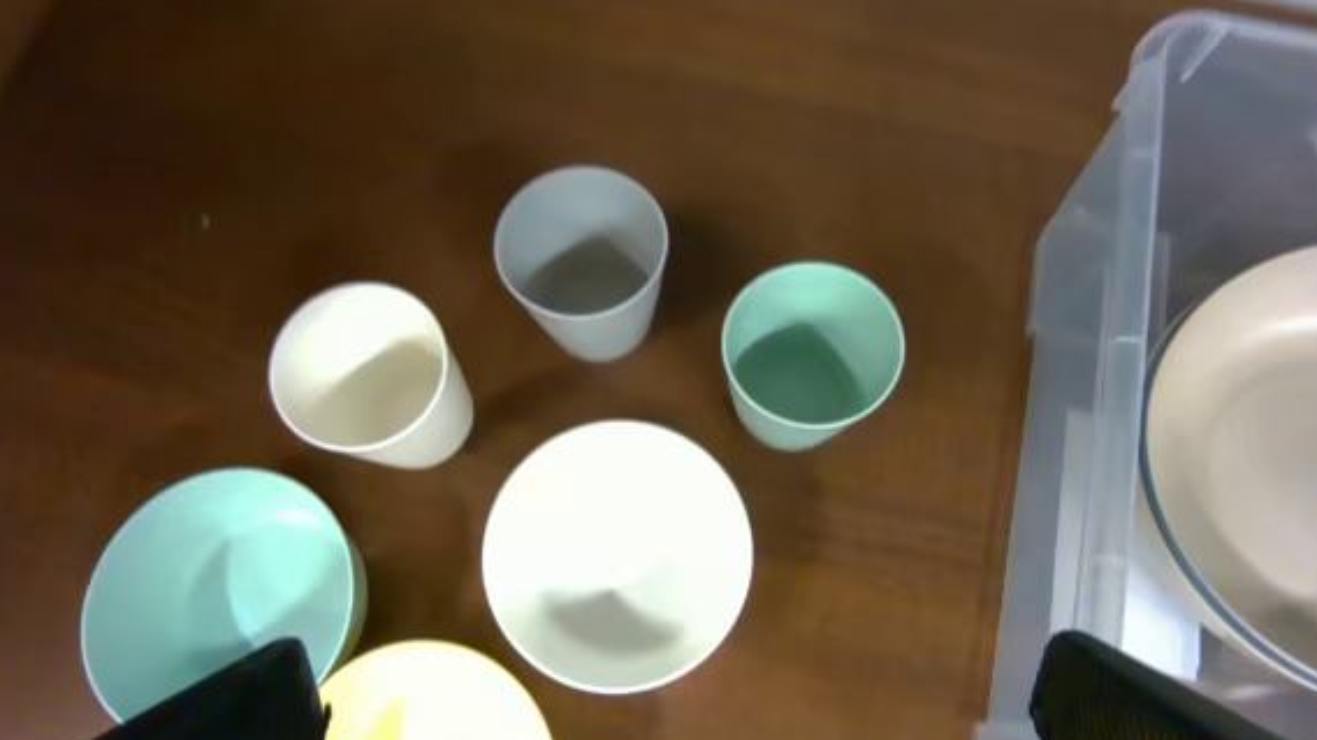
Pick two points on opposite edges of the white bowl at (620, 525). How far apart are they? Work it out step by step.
Real size: about 12.2 cm
Edges: (496, 618), (738, 496)
Size in pixels = sqrt((738 - 496)^2 + (618 - 496)^2) = 271 px
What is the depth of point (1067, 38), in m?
0.47
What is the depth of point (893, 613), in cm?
37.3
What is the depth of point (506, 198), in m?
0.44
